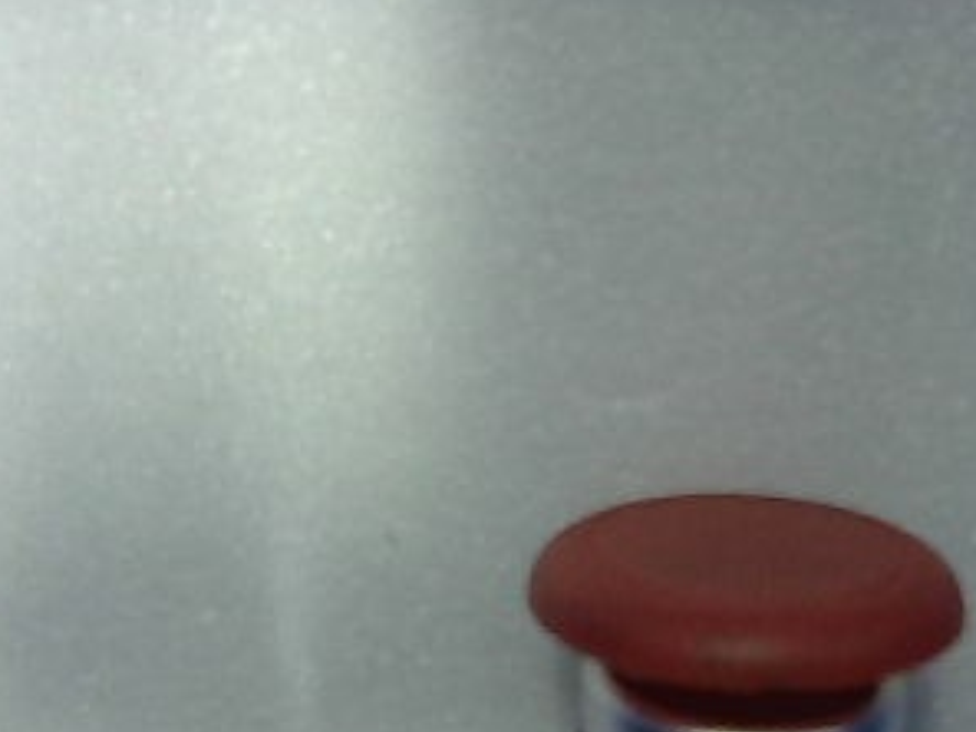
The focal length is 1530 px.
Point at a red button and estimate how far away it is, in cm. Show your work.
Position in the image: (717, 601)
Opposite edges: (528, 593), (959, 623)
Apparent size = sqrt((959 - 528)^2 + (623 - 593)^2) = 432 px
Physical size: about 4.4 cm
Depth = focal length * physical size / apparent size = 1530 * 4.4 / 432 = 15.6 cm
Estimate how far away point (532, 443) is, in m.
0.173
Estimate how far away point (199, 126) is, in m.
0.167
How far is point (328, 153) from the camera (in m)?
0.167
